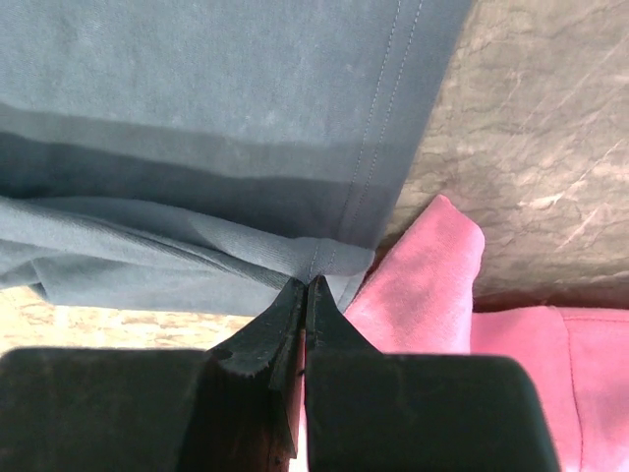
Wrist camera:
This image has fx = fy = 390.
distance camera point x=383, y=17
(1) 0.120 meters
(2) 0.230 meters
1
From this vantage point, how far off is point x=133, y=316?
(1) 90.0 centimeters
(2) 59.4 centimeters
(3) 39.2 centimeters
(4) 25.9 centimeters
4
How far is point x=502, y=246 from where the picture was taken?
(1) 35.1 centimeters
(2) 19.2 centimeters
2
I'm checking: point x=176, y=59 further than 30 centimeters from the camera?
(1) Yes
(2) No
2
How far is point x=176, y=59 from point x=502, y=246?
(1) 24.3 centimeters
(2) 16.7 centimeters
2
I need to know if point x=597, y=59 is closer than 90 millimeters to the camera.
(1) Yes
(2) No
2
